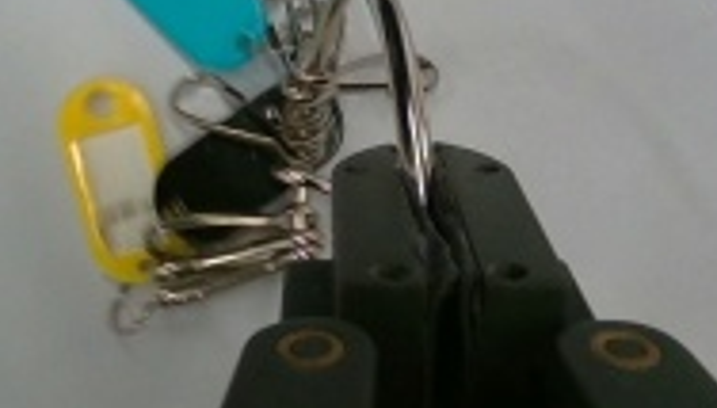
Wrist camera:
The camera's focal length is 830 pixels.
measured depth of the yellow tag: 19cm
camera depth of the spot at (589,135): 19cm
estimated depth of the spot at (150,223): 19cm
